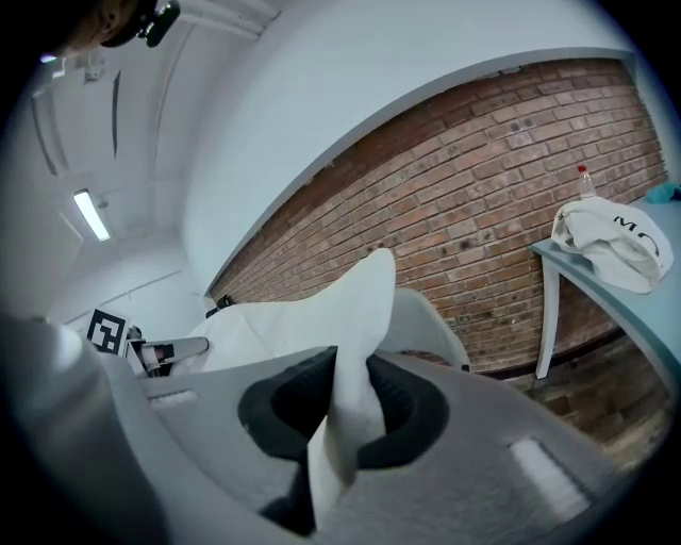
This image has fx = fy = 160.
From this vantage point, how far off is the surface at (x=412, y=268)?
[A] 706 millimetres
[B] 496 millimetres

A

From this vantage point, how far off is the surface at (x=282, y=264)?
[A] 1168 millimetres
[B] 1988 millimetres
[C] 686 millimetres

A

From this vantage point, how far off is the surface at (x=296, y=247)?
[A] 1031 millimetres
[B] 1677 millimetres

A

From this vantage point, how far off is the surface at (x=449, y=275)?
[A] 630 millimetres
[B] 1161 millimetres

A

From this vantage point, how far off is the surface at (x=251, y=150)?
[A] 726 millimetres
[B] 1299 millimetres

A

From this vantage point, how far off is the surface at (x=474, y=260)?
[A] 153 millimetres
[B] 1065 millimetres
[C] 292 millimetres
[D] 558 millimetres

D

